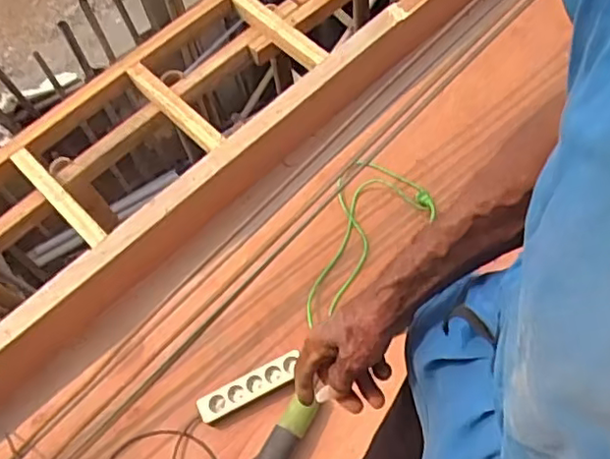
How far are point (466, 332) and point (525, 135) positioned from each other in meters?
0.164

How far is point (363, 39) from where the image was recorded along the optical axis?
6.098ft

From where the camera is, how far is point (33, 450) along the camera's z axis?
4.457 ft

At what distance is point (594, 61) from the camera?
9.31 inches

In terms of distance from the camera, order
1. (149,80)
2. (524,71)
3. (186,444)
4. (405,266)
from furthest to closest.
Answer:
(149,80), (524,71), (186,444), (405,266)

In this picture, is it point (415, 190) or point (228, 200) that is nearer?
point (415, 190)

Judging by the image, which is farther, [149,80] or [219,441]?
[149,80]

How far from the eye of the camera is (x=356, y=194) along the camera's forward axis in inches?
61.56

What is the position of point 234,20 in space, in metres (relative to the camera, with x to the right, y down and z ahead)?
(-0.245, -0.725, 2.144)

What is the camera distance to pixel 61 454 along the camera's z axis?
135.9cm

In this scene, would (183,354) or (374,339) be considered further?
(183,354)

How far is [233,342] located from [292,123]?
2.397 feet

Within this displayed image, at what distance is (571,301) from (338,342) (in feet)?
1.104

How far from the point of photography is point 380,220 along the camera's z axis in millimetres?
1550

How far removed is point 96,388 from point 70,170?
2.239ft

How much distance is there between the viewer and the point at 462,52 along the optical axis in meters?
1.551

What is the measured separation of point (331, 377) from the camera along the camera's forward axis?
60.0 centimetres

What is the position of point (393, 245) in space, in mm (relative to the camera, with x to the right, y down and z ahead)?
(222, 39, 1558)

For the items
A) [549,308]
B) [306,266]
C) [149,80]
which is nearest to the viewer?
[549,308]

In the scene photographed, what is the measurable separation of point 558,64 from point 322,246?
34.26 inches

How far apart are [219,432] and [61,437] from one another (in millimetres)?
344

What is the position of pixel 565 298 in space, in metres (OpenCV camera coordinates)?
(0.103, 0.027, 0.246)

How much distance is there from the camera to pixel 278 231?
1.476m
